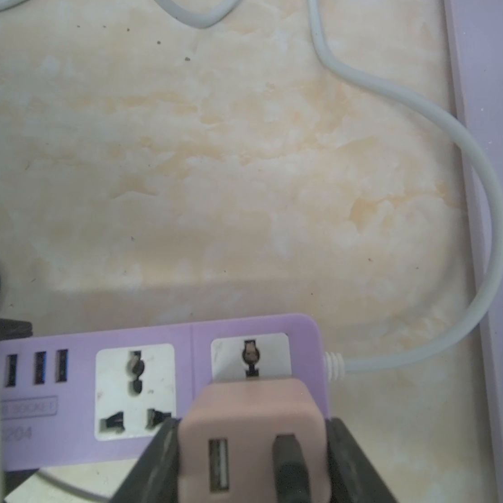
Question: To crop away whatever lies beyond the plug at [243, 422], on the side opposite the power strip at [90, 389], which edge of the image would you trim, right or left?
(1) right (2) left
Answer: (1)

Question: Is the sign of range_to(the power strip at [90, 389]) minus range_to(the plug at [243, 422]) positive or negative?
(1) positive (2) negative
Answer: (1)

Question: If I stand where the camera is, which way do I move my hand to go from the power strip at [90, 389] to the plug at [243, 422], left or right?
(1) right (2) left
Answer: (1)

